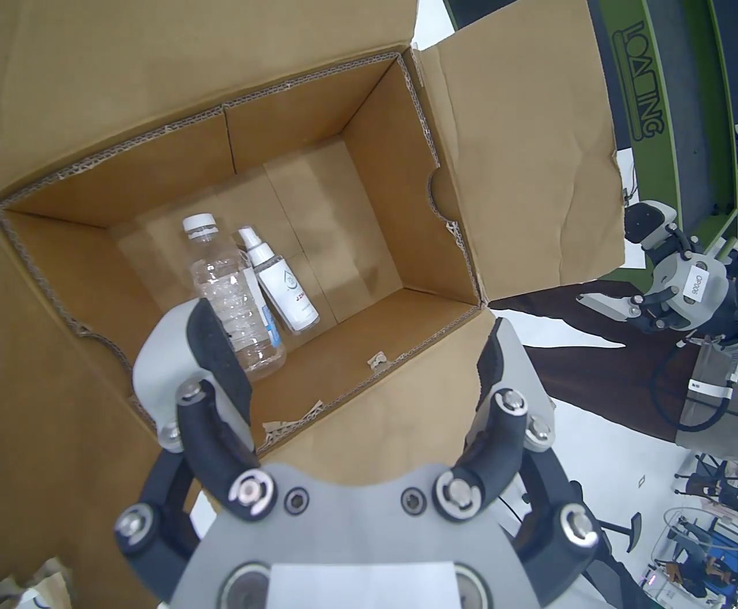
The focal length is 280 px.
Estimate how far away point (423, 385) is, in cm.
24.7
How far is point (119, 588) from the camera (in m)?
0.105
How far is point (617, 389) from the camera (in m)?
0.595
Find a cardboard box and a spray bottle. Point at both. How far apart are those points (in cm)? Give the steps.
Cardboard box: at (375, 173), depth ≈ 32.6 cm
Spray bottle: at (282, 289), depth ≈ 31.9 cm
Offset across the image ≈ 17.5 cm
Depth offset = 32.6 - 31.9 = 0.7 cm
Total distance = √(offset across the image² + depth offset²) = √(17.5² + 0.7²) = 17.5 cm
